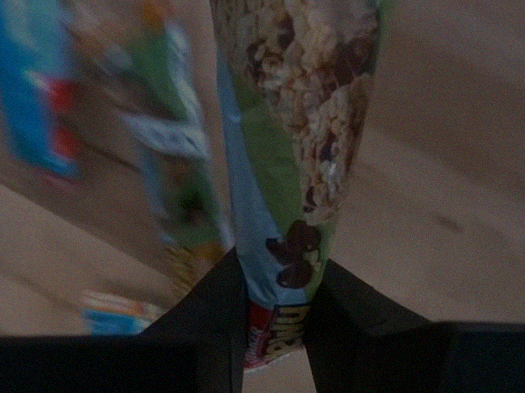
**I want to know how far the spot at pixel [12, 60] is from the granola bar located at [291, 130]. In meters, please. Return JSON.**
{"answer_m": 0.115}

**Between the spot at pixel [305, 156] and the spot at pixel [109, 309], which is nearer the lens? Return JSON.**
{"answer": "spot at pixel [305, 156]"}

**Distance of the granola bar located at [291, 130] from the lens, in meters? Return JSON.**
{"answer_m": 0.058}

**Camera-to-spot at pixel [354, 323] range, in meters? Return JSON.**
{"answer_m": 0.062}

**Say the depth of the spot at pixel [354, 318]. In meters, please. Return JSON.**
{"answer_m": 0.063}

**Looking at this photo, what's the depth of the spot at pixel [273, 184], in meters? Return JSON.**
{"answer_m": 0.064}

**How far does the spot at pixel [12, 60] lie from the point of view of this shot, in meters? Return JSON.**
{"answer_m": 0.116}

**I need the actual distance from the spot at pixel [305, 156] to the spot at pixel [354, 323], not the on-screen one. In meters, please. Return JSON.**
{"answer_m": 0.030}

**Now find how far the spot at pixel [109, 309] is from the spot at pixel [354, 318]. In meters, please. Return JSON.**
{"answer_m": 0.136}

